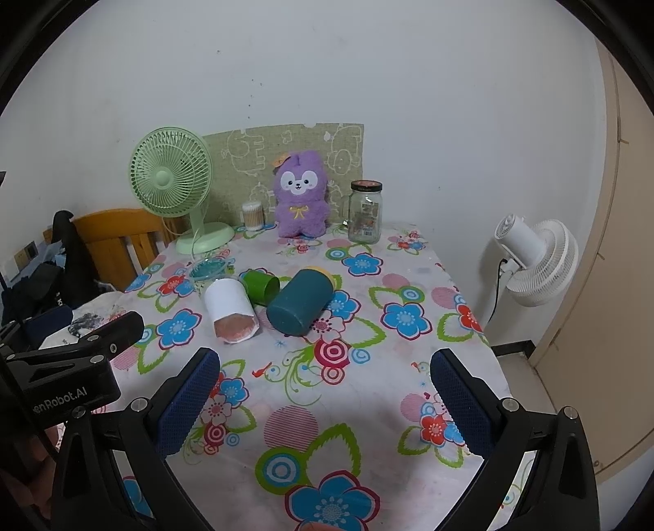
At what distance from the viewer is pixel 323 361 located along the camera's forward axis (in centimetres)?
31.1

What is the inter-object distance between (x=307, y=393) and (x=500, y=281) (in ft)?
2.187

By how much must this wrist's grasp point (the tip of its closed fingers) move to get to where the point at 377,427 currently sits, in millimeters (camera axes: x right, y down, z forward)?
(55, 122, 101)

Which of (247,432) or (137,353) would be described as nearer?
(247,432)

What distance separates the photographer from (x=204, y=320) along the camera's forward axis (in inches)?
14.85

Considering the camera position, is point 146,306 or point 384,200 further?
point 384,200

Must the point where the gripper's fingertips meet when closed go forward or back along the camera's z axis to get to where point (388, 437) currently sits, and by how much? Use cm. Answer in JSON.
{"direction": "forward", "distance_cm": 9.0}

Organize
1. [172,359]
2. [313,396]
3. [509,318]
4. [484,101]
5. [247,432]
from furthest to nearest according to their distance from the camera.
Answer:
[509,318] > [484,101] > [172,359] > [313,396] > [247,432]

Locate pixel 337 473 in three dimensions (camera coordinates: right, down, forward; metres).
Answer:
(0.011, 0.188, 0.190)

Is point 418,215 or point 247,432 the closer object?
point 247,432

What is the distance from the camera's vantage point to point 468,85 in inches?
18.40

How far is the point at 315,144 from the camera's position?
0.595 meters

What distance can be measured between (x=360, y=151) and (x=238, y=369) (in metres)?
0.585

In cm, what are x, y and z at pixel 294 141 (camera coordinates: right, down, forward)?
(-8.2, -36.1, 59.1)

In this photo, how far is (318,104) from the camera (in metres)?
0.535

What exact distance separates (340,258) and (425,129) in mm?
437

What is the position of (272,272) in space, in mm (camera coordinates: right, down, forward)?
(-106, -12, 493)

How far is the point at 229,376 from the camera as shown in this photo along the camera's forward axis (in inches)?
11.40

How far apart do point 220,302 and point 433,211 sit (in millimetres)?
639

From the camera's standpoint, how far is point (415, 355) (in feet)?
1.020

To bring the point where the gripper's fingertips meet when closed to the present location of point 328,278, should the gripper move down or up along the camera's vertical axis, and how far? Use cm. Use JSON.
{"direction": "up", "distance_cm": 3.6}

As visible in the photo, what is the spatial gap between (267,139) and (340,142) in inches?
7.66

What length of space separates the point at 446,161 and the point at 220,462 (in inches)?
31.78

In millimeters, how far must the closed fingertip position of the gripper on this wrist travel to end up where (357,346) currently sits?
213

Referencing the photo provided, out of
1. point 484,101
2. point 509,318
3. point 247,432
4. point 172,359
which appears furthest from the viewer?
point 509,318

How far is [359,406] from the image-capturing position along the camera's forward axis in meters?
0.256

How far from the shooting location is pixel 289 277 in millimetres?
474
